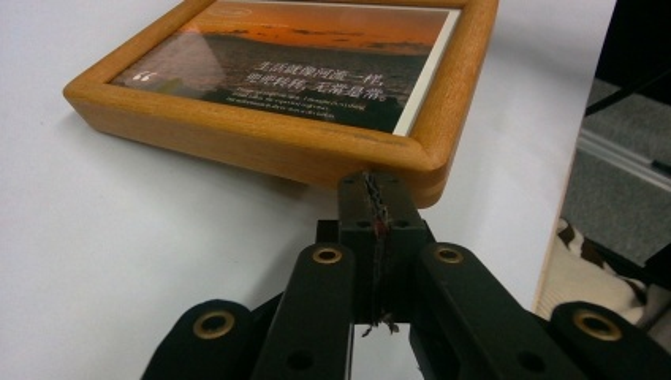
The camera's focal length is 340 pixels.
### which is deeper the surface at [360, 315] or the surface at [364, 68]
The surface at [364, 68] is further away.

### I'm wondering how far the surface at [360, 315] is from the surface at [583, 73].
My estimate is 24.6 centimeters.

### Need to know if the surface at [583, 73] is further from the camera than the surface at [382, 78].
yes

